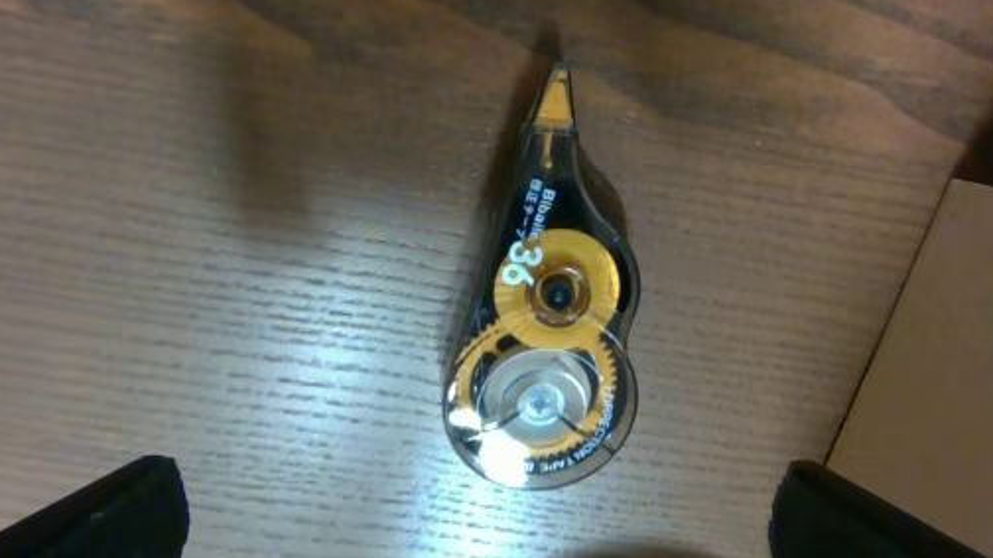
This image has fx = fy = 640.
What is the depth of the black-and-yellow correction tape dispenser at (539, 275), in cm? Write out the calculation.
Physical size ≈ 3.6 cm
Edges: (482, 260), (636, 302)
Size in the image = √((636 - 482)² + (302 - 260)²) = 160 px
Depth = focal length · physical size / size in the image = 640 · 3.6 / 160 = 14.4 cm
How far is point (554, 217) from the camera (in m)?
0.139
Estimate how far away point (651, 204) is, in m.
0.153
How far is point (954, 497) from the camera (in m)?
0.134
